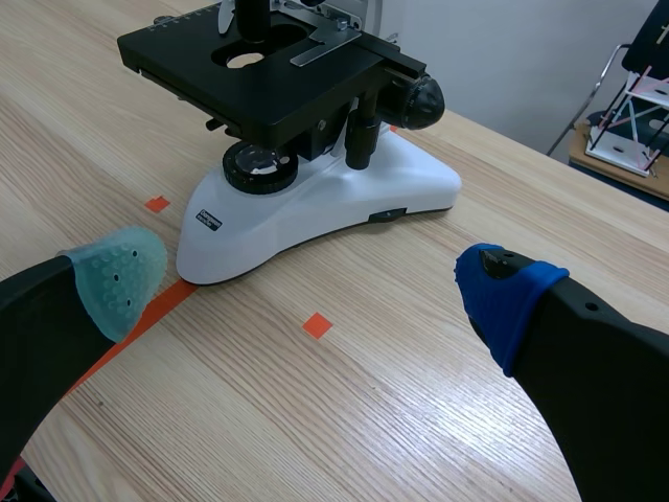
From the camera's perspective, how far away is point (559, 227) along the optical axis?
1.529 ft

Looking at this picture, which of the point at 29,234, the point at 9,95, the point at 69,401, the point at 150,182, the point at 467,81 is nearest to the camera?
the point at 69,401

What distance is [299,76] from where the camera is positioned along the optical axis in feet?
0.83

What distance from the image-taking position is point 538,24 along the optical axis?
1222mm

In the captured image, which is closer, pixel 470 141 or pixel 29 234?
pixel 29 234

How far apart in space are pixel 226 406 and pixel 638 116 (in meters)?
1.20

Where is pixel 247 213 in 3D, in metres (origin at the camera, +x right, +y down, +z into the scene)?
(-0.078, -0.029, 0.342)

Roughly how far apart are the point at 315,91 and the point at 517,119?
1410 millimetres

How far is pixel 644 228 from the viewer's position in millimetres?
479

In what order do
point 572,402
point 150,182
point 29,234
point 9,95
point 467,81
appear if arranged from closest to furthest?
point 572,402 < point 29,234 < point 150,182 < point 9,95 < point 467,81

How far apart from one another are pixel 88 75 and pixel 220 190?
0.37 meters

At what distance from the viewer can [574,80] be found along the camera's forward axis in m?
1.30

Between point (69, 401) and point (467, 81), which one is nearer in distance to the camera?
point (69, 401)

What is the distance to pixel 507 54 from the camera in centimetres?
131.2

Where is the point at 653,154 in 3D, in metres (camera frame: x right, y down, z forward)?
(0.800, -0.242, 1.032)

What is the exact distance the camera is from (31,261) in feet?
1.20

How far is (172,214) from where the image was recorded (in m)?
0.42

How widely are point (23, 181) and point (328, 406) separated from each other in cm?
39.4

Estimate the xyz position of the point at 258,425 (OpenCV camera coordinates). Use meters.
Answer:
(-0.061, 0.131, 0.302)

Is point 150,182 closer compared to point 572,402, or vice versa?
point 572,402

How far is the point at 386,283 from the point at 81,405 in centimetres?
26.6

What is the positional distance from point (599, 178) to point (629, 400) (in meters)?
1.18

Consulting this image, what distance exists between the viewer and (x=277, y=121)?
8.85 inches
